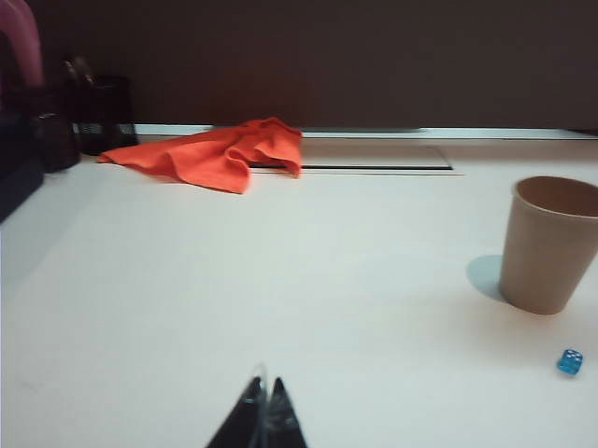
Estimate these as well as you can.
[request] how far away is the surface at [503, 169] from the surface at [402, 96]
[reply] about 18.8 centimeters
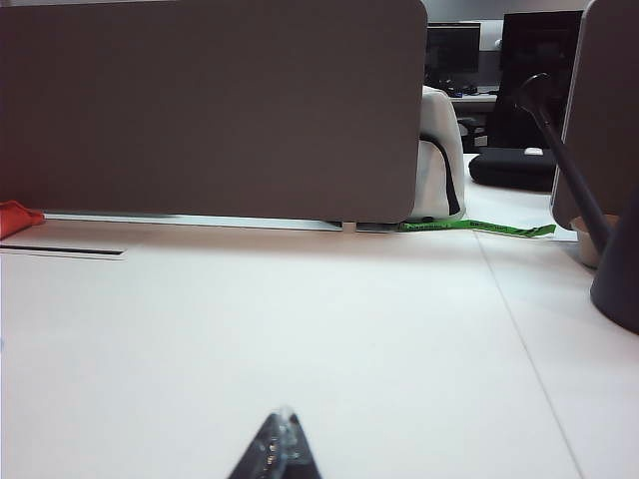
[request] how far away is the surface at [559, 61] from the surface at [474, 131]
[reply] about 100.3 centimeters
